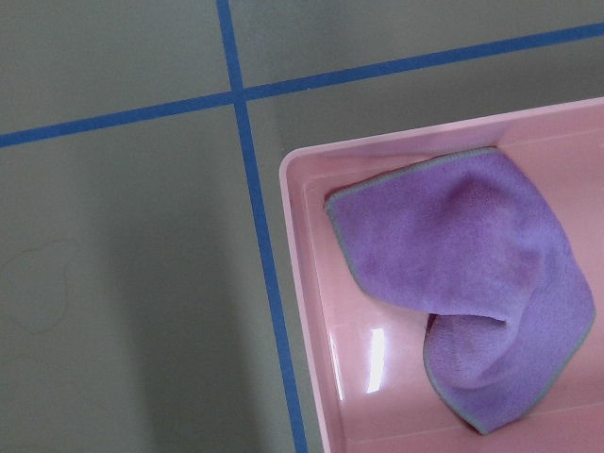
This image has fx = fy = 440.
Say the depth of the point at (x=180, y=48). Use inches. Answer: 14.0 in.
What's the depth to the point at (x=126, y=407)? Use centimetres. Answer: 36.6 cm.
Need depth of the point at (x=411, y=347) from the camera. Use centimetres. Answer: 35.5 cm.
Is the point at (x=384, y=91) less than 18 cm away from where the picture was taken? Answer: No.
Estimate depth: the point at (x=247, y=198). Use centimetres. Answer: 35.8 cm.
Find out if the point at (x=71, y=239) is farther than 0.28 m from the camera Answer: Yes.
